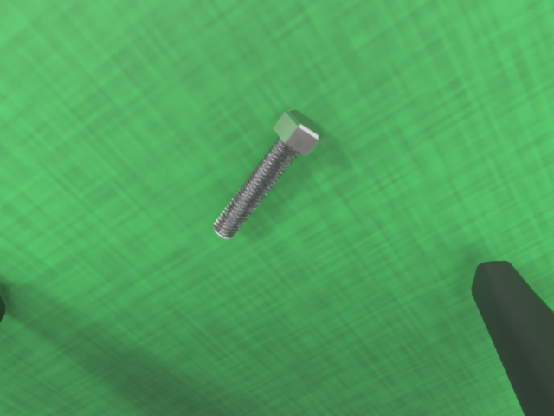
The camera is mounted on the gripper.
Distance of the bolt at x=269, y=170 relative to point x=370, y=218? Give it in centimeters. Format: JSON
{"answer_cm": 3}
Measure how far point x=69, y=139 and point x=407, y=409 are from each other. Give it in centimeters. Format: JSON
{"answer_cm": 12}
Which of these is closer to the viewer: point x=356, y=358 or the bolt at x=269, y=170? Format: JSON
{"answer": "bolt at x=269, y=170"}
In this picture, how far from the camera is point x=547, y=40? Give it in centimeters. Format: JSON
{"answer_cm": 9}
